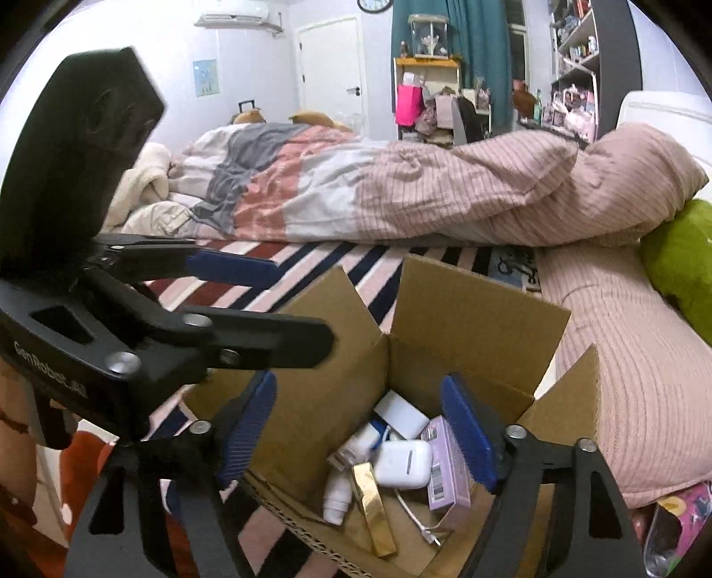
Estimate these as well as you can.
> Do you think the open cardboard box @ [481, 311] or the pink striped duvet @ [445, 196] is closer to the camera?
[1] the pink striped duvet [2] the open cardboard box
2
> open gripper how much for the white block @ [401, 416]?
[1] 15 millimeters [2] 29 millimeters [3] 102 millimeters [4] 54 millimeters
2
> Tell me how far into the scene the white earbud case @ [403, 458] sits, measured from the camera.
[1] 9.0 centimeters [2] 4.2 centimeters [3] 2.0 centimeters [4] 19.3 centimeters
4
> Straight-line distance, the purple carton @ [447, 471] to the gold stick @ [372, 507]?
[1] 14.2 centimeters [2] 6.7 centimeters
2
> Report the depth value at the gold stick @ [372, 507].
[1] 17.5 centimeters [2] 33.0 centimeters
1
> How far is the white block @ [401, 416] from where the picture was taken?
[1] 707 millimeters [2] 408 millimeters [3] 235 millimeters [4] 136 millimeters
3
